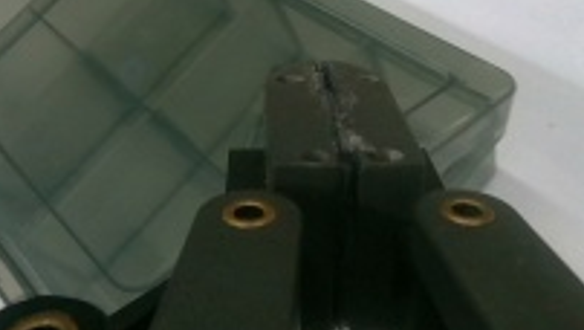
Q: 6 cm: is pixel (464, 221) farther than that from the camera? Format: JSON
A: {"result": true}
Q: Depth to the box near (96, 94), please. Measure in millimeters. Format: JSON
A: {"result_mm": 272}
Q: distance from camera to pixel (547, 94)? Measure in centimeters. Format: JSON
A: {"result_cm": 22.3}
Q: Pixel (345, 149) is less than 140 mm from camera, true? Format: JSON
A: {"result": true}
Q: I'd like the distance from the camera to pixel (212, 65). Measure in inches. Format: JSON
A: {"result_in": 10.5}
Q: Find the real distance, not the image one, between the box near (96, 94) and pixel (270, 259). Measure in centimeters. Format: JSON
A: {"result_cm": 22.3}
